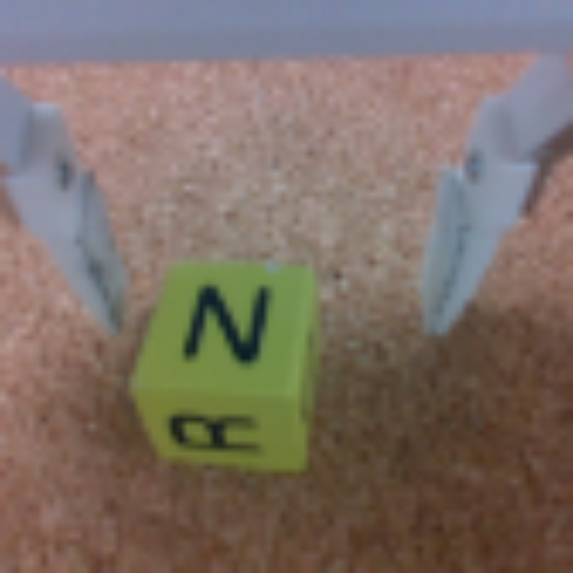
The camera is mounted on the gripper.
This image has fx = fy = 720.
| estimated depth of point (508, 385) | 18 cm |
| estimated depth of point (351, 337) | 19 cm |
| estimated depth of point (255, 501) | 16 cm |
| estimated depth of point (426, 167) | 23 cm |
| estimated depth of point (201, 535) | 16 cm |
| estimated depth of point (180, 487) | 17 cm |
